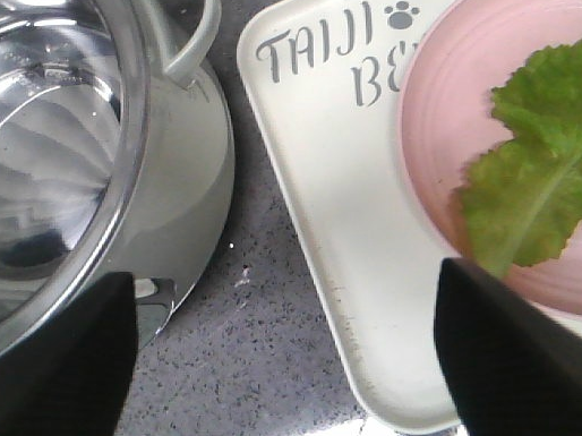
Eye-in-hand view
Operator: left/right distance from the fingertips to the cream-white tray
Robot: 29 mm right or so.
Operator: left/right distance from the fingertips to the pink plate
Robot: 163 mm right or so.
